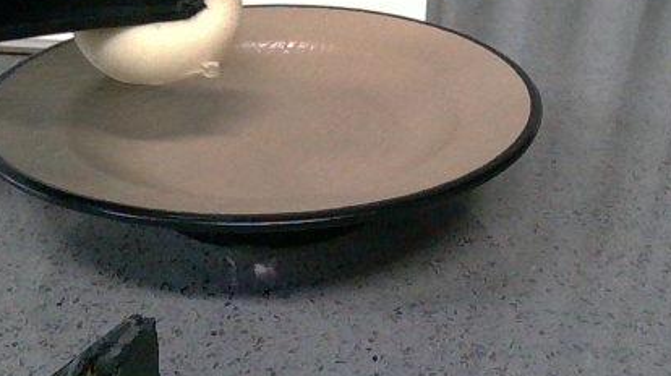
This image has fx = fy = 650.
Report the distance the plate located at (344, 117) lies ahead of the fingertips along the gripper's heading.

21.0cm.

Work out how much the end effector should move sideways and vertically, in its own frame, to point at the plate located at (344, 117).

Left: 1.3cm, then down: 5.5cm.

